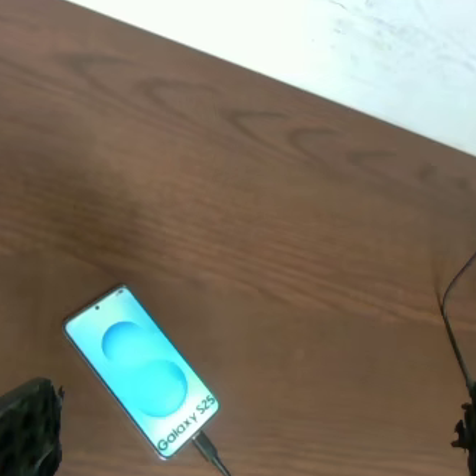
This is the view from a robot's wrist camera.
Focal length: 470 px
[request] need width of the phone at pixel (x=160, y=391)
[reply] roughly 6.4 cm
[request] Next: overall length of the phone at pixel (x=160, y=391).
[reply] roughly 14.3 cm
